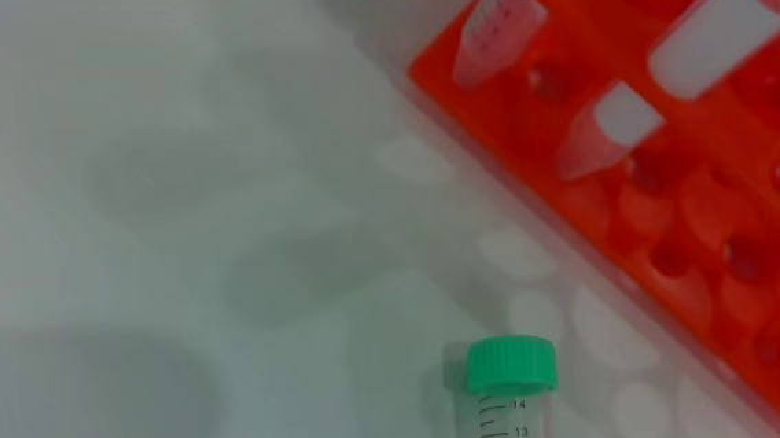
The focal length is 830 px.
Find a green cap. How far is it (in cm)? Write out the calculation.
Location: (512, 365)
Endpoints: (468, 366), (555, 366)
Span in pixels = 555 − 468 = 87 px
Real span ≈ 1.9 cm
Depth = focal length × real span ÷ span in pixels = 830 × 1.9 ÷ 87 = 18.1 cm
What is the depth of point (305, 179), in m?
0.207
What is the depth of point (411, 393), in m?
0.199
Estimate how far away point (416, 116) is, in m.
0.221
